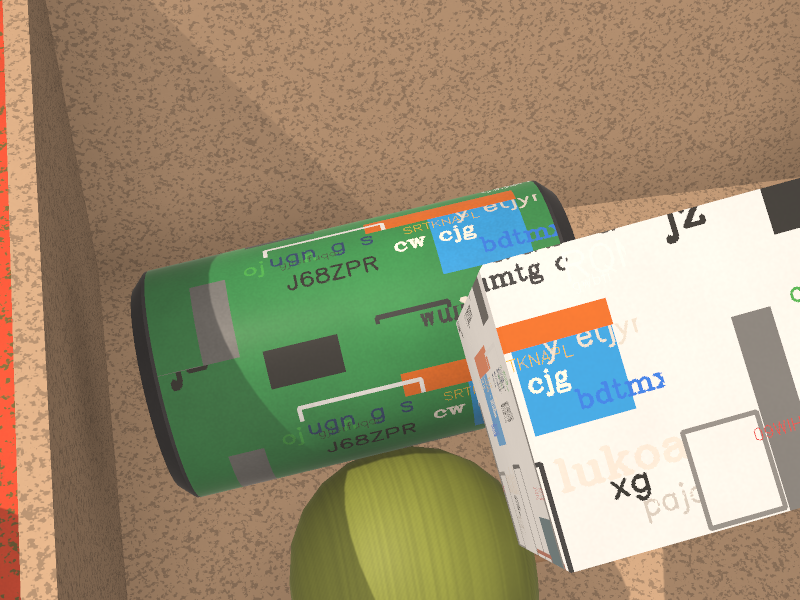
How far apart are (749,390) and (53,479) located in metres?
0.136

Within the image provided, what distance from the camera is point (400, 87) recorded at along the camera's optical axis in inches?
19.93

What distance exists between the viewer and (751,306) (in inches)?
10.88

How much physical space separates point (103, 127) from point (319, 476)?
142 millimetres

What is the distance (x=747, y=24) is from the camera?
518 millimetres

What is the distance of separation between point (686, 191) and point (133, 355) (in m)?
0.232

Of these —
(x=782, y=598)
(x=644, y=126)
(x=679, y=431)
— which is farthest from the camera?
(x=644, y=126)

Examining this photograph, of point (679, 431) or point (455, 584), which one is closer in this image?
point (679, 431)

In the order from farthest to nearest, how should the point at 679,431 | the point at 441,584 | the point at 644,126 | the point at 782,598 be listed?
1. the point at 644,126
2. the point at 782,598
3. the point at 441,584
4. the point at 679,431

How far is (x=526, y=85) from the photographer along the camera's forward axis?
1.699 ft

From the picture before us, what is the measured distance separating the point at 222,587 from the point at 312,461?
3.15 inches

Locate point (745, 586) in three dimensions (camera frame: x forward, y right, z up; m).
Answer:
(0.452, 0.110, -0.091)

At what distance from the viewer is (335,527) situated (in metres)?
0.383

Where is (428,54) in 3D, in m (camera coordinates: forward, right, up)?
(0.498, 0.010, 0.086)

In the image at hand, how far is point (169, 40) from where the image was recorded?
47.1cm

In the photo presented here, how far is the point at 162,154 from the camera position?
506 millimetres

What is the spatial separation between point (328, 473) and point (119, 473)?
2.77 inches

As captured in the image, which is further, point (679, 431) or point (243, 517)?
point (243, 517)

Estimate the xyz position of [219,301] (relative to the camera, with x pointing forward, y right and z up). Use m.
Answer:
(0.379, -0.048, 0.000)

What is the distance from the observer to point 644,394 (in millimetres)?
274

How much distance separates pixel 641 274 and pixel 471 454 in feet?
0.712

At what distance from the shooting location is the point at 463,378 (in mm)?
379
